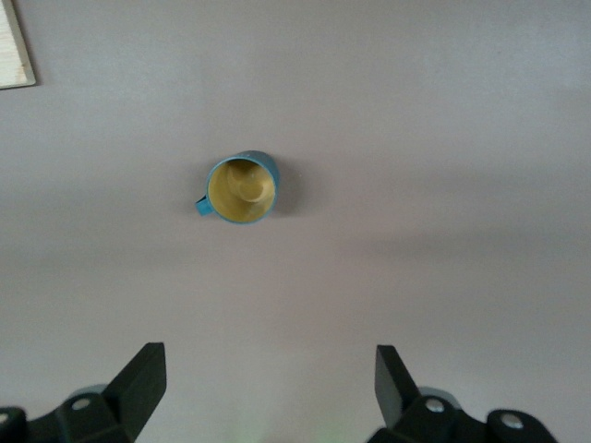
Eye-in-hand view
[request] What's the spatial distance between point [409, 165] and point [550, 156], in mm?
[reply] Roughly 194 millimetres.
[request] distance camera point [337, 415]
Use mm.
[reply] Close to 637 millimetres.
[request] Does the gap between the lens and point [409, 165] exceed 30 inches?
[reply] no
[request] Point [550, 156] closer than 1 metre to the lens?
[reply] yes
